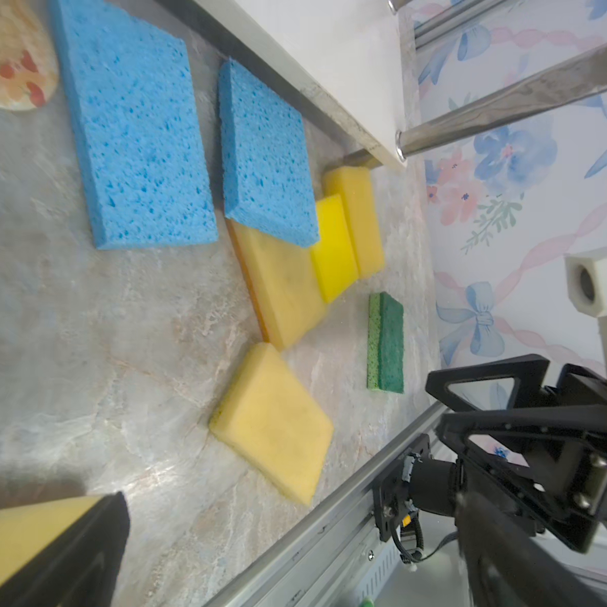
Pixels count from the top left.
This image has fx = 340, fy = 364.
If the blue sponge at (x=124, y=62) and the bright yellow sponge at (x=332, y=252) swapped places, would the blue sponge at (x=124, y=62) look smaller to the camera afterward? Yes
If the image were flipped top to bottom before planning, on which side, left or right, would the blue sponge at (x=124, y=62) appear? Left
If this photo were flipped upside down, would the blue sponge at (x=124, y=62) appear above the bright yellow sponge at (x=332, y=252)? No
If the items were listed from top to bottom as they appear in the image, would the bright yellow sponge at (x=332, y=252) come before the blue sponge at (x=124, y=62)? No
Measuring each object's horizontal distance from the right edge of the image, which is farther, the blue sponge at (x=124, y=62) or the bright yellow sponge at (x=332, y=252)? The blue sponge
